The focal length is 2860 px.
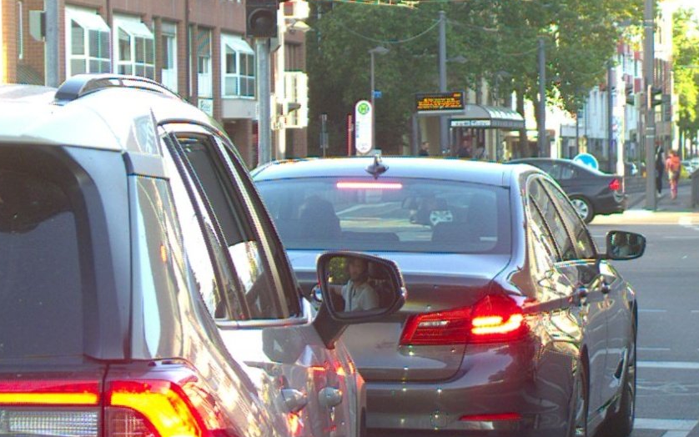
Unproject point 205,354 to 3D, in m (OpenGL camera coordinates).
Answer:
(-0.23, -0.22, -4.60)

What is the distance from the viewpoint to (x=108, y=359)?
4.24m

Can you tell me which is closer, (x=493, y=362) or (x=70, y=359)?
(x=70, y=359)

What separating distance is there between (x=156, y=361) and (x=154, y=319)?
27 centimetres

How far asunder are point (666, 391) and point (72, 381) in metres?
13.6

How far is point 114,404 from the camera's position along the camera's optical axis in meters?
4.38

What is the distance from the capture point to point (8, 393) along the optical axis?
4.31 m

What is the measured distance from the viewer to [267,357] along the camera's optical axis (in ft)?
17.7

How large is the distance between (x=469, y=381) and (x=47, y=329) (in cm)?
665

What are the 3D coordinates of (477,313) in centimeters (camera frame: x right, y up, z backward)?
(49, -37, -1099)

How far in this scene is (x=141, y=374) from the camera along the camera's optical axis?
4374mm

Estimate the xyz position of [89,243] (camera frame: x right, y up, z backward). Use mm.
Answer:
(-413, -40, -4540)

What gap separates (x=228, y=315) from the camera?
17.0ft

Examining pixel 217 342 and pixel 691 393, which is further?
pixel 691 393

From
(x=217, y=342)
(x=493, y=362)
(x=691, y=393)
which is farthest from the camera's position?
(x=691, y=393)

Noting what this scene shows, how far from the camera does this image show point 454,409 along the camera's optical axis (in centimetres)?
1091

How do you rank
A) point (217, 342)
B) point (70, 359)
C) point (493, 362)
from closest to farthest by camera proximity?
point (70, 359), point (217, 342), point (493, 362)

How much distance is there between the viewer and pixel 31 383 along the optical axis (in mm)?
4345

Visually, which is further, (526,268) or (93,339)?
(526,268)

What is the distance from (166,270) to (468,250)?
6.64 meters

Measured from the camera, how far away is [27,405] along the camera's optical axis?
14.3 ft

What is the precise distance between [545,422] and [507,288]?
0.54 m

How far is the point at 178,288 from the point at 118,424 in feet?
1.15
